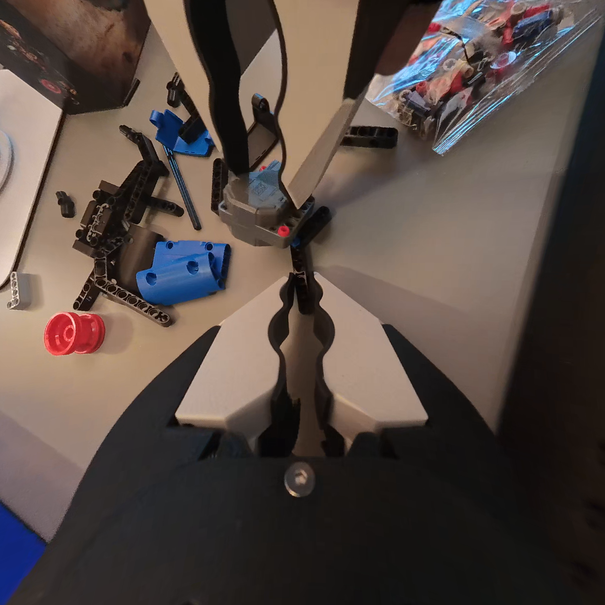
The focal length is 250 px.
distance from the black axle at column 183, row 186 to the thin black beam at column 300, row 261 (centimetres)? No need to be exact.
roughly 11 cm
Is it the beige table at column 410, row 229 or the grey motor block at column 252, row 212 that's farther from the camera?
the beige table
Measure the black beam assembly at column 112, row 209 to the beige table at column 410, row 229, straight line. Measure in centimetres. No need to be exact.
roughly 21 cm
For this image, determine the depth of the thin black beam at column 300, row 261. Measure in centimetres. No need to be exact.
roughly 15 cm
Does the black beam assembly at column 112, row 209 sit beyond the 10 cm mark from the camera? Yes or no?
yes
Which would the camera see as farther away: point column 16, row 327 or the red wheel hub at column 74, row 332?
point column 16, row 327
